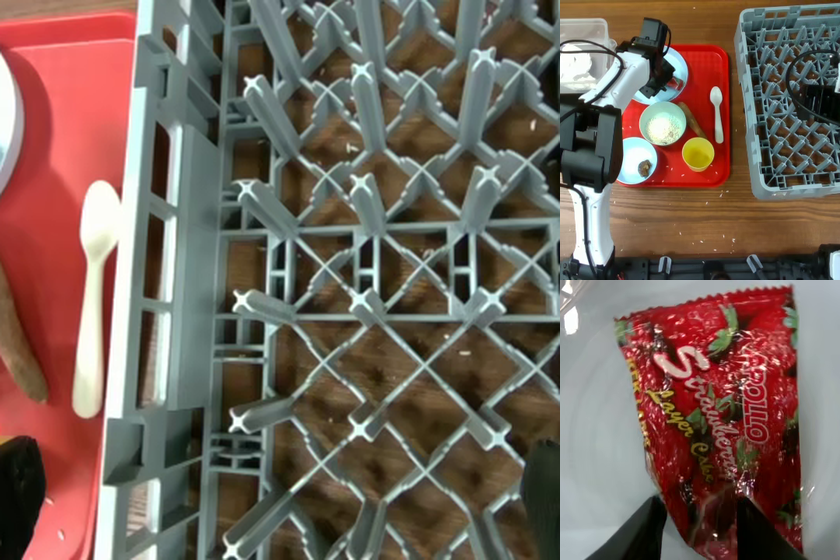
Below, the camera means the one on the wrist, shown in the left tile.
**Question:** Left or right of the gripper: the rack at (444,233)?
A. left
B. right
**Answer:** B.

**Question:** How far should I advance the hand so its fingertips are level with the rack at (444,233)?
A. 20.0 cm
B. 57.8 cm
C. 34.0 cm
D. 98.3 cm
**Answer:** A.

